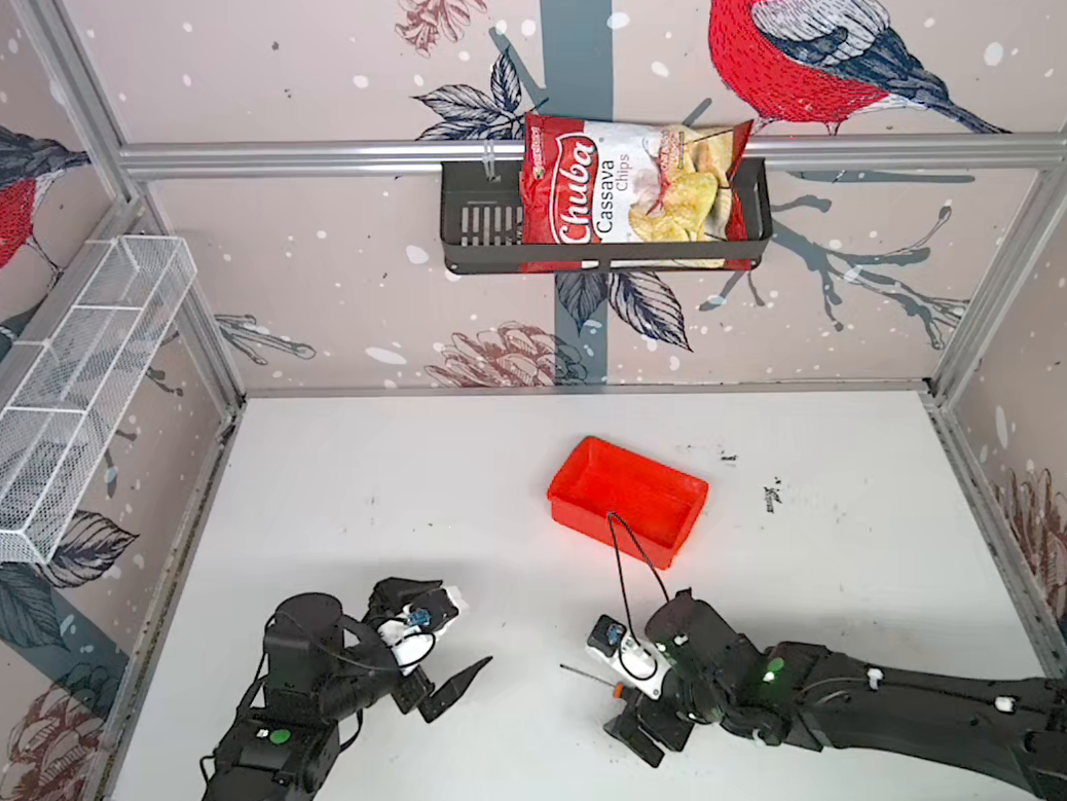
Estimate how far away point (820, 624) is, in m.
0.96
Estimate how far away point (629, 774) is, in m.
0.85
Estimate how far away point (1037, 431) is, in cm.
109.3
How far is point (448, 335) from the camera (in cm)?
120.4
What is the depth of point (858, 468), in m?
1.14
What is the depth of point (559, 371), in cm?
125.6
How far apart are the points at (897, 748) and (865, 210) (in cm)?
76.2
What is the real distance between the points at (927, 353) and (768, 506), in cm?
40.7
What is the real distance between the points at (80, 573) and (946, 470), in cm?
119.4
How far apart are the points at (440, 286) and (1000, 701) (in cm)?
89.4
